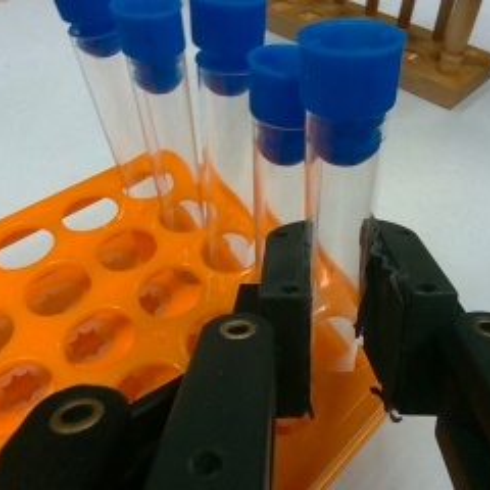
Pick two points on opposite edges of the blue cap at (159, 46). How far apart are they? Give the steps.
True size ≈ 1.4 cm
Endpoints: (123, 46), (184, 46)
Size in the image = 184 - 123 = 61 px
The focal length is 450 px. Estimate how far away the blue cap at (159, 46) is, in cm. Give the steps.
Distance = focal length * true size / size in the image = 450 * 1.4 / 61 = 10.3 cm
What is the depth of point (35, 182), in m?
0.226
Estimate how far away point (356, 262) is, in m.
0.084
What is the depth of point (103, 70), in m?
0.122
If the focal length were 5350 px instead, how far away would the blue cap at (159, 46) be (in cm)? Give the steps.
Distance = focal length * true size / size in the image = 5350 * 1.4 / 61 = 122.8 cm
